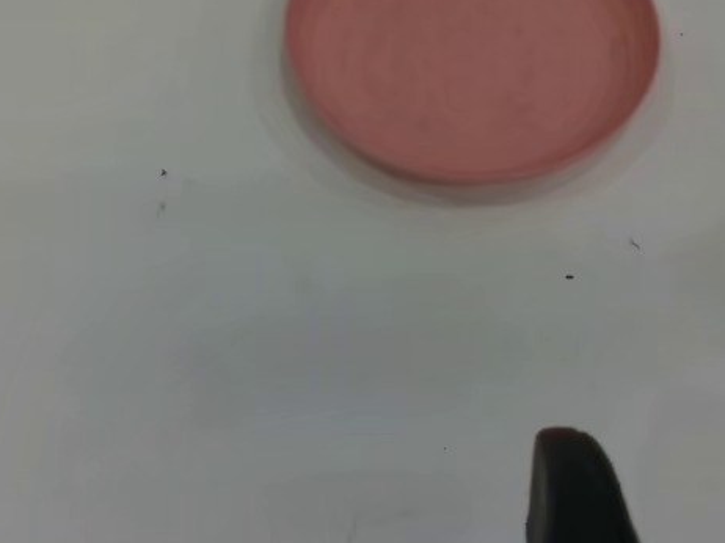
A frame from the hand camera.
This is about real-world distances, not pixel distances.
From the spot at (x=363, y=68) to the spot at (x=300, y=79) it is 4 centimeters.
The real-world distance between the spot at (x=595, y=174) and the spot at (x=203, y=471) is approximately 25 centimeters.
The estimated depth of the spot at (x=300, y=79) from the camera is 51 centimeters.
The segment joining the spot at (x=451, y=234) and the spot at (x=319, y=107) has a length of 10 centimeters.
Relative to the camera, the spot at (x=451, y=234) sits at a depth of 48 centimeters.
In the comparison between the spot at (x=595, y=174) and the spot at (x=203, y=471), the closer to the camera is the spot at (x=203, y=471).
